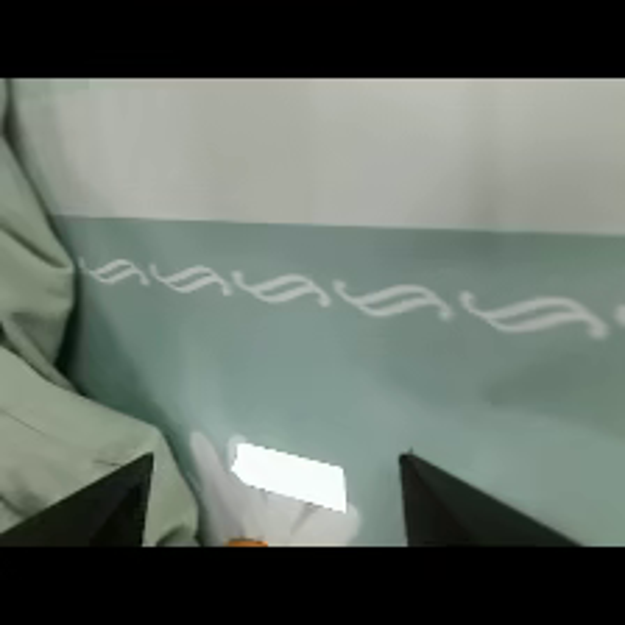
lens-to-spot at (277,104) distance: 18.5 centimetres.
the spot at (523,297) or the spot at (154,436) farther away: The spot at (154,436).
camera depth of the spot at (339,470): 21.6 centimetres.
distant one of the spot at (174,101), the spot at (570,400): The spot at (174,101).
